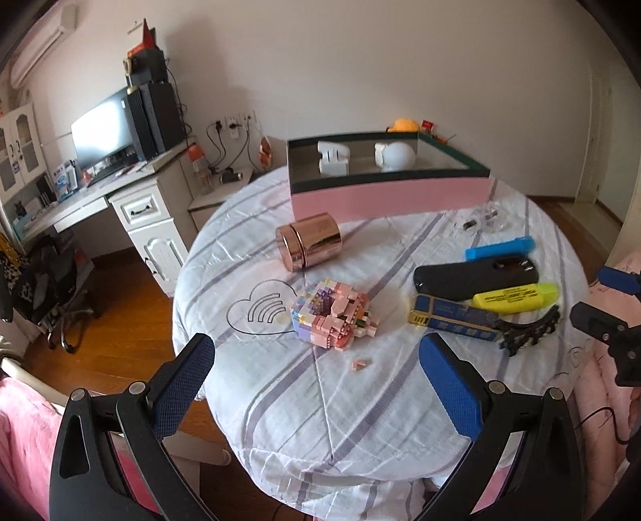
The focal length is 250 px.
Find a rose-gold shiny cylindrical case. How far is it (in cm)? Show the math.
Pixel: (310, 241)
Opposite edges: (302, 219), (317, 264)
Size in pixels = √((317 − 302)² + (264 − 219)²) = 47 px
Real size ≈ 4.3 cm
Depth = focal length × real size / size in pixels = 250 × 4.3 / 47 = 22.9 cm
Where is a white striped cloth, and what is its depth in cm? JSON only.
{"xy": [339, 444], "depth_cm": 11.9}
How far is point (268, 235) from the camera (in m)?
0.285
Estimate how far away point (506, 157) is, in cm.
137.7
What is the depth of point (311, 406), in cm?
13.7
